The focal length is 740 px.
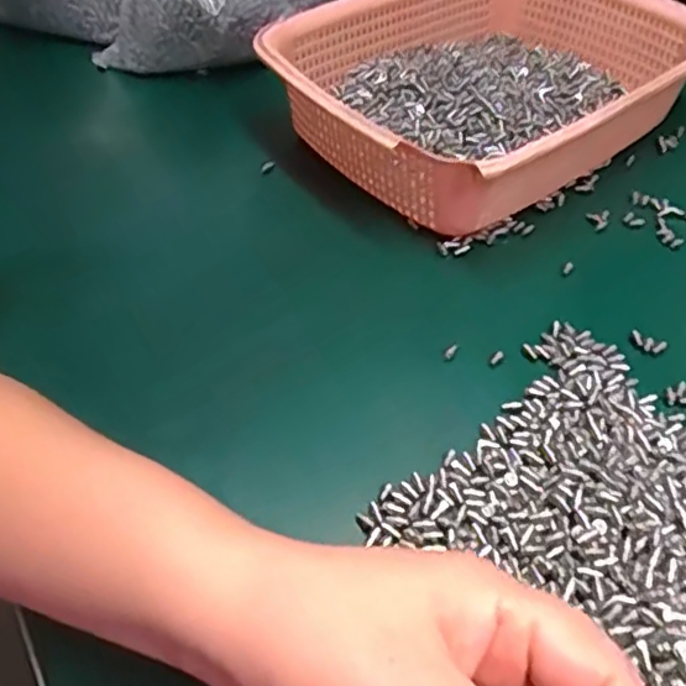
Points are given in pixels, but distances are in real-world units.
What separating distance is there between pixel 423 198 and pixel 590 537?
210 mm

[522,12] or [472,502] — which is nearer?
[472,502]

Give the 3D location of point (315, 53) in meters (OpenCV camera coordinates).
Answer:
(-0.019, -0.208, 0.511)

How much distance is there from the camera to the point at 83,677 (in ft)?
0.932

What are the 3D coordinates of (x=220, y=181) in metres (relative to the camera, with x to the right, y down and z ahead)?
(-0.106, -0.142, 0.628)

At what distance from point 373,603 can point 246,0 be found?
1.541 feet

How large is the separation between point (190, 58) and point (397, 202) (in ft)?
0.763

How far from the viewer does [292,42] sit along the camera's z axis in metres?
0.490

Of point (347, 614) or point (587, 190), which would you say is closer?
point (347, 614)

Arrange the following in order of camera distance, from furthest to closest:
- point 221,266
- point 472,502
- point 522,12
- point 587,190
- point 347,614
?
point 221,266, point 522,12, point 587,190, point 472,502, point 347,614

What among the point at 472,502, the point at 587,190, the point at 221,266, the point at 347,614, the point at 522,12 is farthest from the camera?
the point at 221,266

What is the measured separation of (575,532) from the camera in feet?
1.029

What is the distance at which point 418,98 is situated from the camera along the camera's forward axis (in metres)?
0.506

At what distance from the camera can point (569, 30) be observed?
593 mm

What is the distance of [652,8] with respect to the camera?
1.697 feet

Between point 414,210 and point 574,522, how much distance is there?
0.209 meters

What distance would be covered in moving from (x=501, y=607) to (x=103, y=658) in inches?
6.48

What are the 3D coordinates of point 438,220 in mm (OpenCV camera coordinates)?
(58, -75, 438)

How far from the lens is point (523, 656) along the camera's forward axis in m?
0.203

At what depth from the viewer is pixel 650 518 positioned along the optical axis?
1.025 ft

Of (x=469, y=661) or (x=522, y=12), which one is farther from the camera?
(x=522, y=12)

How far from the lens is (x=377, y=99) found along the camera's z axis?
0.515 meters

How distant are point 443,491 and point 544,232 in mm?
203
